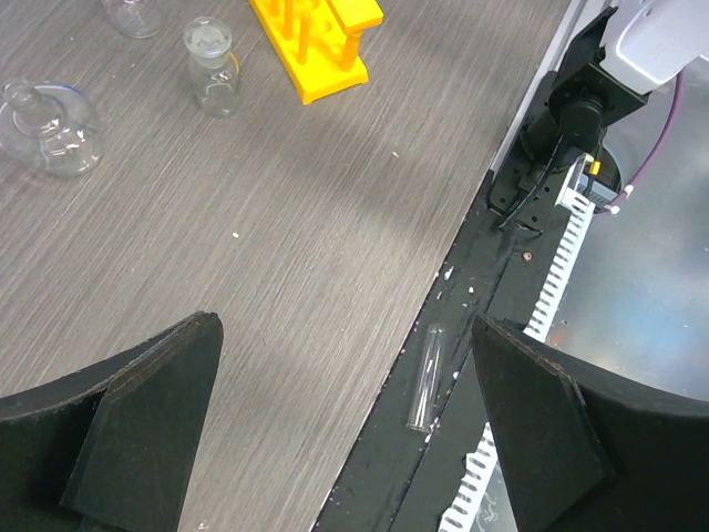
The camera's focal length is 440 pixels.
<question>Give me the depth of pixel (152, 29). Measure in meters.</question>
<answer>0.442 m</answer>
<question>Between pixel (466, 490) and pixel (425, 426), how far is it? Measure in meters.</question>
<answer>0.068 m</answer>
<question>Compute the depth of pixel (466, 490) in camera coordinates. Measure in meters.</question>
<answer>0.393 m</answer>
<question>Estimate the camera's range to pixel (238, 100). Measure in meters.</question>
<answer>0.430 m</answer>
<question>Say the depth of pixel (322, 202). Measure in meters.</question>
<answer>0.435 m</answer>
